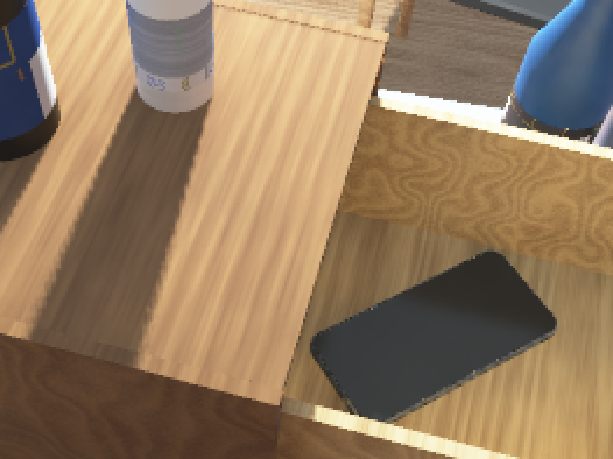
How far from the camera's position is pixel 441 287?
1.855 feet

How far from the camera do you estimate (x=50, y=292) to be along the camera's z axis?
0.389m

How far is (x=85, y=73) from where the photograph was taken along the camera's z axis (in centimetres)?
47.5

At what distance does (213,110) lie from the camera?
46.5 cm

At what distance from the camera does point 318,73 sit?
48.8 centimetres

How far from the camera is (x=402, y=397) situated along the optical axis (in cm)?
51.4

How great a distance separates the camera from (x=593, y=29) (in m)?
0.625

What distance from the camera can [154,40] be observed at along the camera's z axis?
1.395 feet

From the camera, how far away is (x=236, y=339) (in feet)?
1.252
